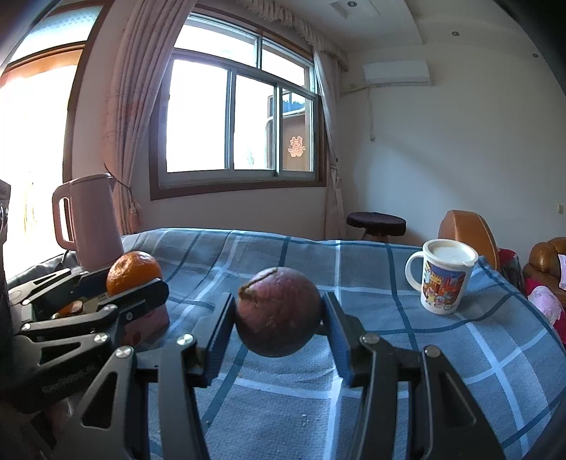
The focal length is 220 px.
Question: After img = np.fliplr(img), which side of the round purple-brown fruit at (278, 311) is the white printed mug on, left or right?
Answer: left

Question: Measuring how far the white printed mug is from the round purple-brown fruit at (278, 311), with the tape's end hooked on the white printed mug, which way does the tape run across the photo: right or left?
Answer: left

Question: Subtracting the camera distance of the white printed mug from that of the round purple-brown fruit at (278, 311), is the result positive or negative?
Answer: negative

Question: For which would a laser rangefinder at the camera measure a shorter light flight time: the round purple-brown fruit at (278, 311) or the white printed mug?
Answer: the round purple-brown fruit

